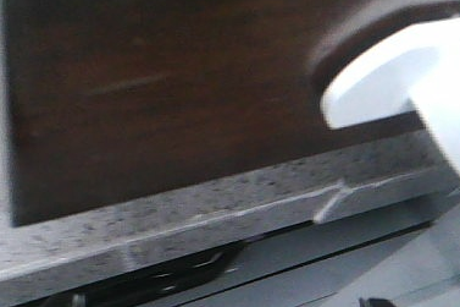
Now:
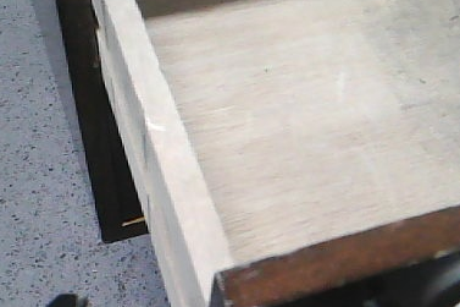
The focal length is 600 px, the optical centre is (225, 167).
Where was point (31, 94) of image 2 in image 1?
out of view
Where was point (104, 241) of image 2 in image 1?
out of view
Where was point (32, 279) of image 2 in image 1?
out of view
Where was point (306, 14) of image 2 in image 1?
out of view
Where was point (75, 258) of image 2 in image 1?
out of view
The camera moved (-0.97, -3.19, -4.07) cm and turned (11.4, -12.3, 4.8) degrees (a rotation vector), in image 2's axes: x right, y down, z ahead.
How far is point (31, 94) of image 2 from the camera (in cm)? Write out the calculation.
In image 1: out of view, so can't triangulate
Depth ≈ 40.7 cm
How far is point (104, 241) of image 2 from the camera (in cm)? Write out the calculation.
In image 1: out of view, so can't triangulate
Depth ≈ 33.3 cm
